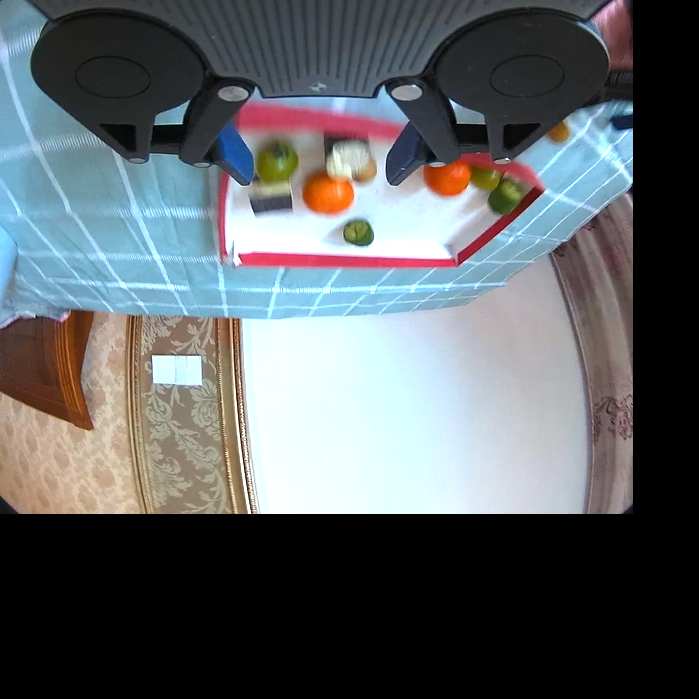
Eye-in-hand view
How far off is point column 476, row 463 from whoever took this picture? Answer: ~65.3 cm
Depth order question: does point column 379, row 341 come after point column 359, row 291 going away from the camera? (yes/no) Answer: Yes
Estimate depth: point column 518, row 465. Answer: ~62.2 cm
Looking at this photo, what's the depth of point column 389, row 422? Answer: ~74.5 cm
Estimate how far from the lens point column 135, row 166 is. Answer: ~21.3 cm
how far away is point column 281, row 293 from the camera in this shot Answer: ~50.6 cm
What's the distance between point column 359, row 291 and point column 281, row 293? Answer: ~14.1 cm
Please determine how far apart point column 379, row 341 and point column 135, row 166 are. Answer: ~80.9 cm
